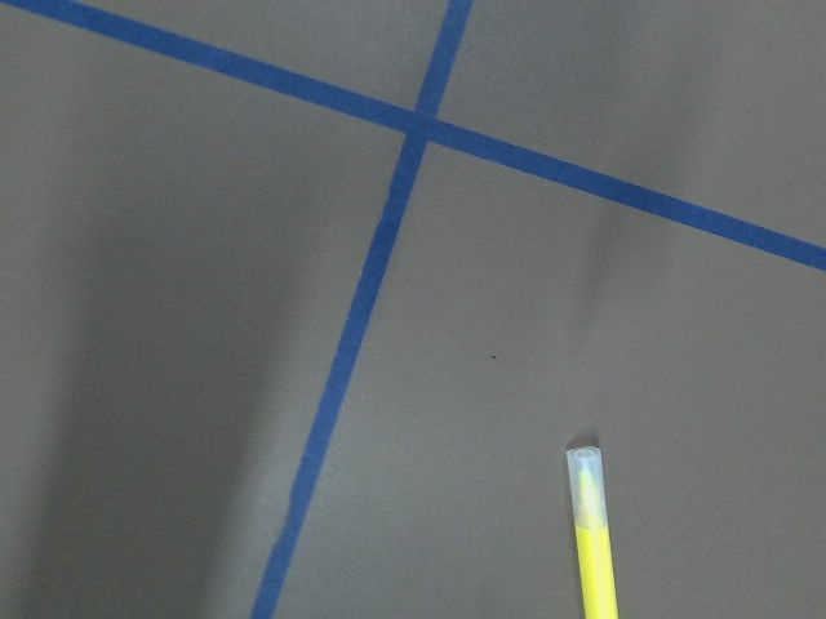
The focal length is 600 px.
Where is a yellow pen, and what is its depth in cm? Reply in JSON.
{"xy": [584, 458], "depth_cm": 27.8}
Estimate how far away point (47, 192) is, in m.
0.259
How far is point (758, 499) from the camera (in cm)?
29.3
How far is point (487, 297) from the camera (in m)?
0.275
